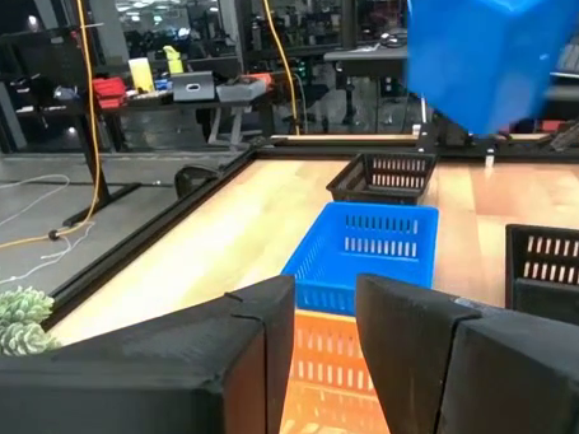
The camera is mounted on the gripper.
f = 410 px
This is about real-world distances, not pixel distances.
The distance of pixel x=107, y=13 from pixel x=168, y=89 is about 1.43 m.
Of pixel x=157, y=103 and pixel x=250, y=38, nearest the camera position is pixel x=157, y=103.
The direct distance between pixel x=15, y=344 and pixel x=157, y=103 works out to 2.09 m.
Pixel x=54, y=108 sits 2.18 m from the camera.
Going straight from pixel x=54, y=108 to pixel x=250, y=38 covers 1.22 m.
